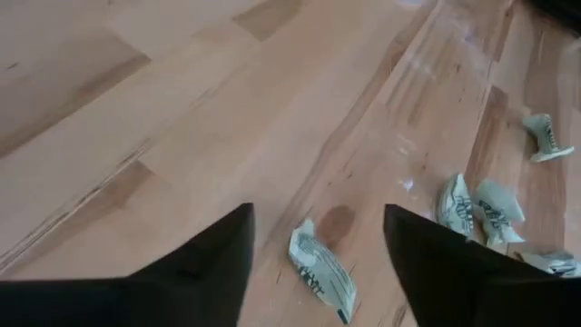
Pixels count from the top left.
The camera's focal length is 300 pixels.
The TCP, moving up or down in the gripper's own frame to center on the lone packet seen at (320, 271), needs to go 0.047 m down.
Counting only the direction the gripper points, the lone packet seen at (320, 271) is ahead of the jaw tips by 0.025 m.
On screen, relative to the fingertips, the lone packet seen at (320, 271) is lower.
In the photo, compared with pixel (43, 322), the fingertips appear higher.
